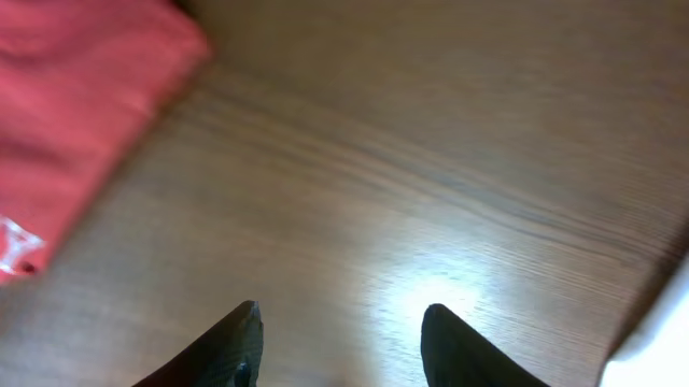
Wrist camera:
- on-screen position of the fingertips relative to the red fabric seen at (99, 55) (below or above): Below.
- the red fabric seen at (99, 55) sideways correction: Left by 0.147 m.
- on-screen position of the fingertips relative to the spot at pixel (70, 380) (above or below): Above.
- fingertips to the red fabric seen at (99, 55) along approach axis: 0.151 m.
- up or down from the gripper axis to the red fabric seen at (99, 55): Up.
